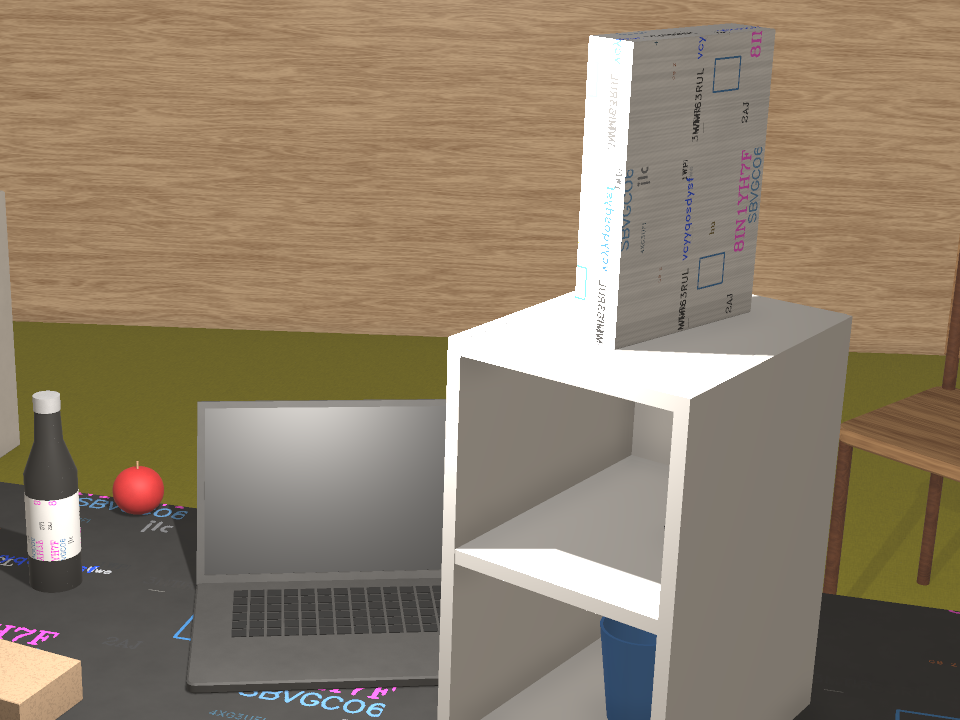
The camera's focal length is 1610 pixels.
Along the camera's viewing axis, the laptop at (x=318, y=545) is 189 cm out.
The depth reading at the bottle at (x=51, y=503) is 182 cm.
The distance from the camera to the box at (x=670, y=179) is 141 cm.
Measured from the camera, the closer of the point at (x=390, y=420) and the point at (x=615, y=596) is the point at (x=615, y=596).
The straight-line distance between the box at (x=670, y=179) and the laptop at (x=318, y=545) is 71 cm.
